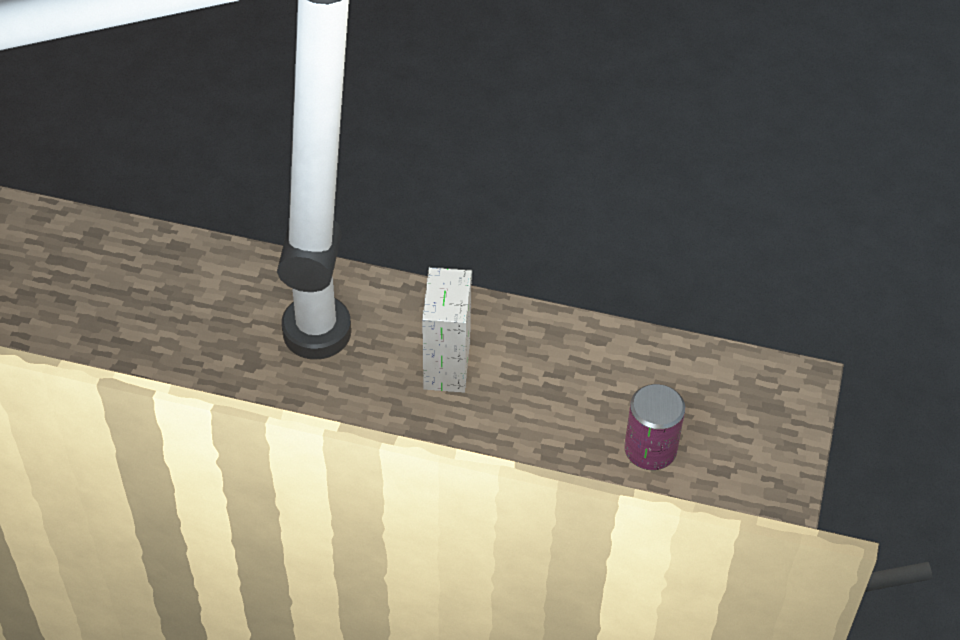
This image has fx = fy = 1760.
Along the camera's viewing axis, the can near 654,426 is 235cm out.
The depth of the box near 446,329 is 240cm.
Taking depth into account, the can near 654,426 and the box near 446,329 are 31cm apart.
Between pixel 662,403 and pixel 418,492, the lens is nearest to pixel 418,492.
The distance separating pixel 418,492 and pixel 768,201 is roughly 195cm.
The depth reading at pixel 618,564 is 179cm.
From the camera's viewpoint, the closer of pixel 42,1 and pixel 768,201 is pixel 42,1.
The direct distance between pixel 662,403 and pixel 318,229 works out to 52cm.
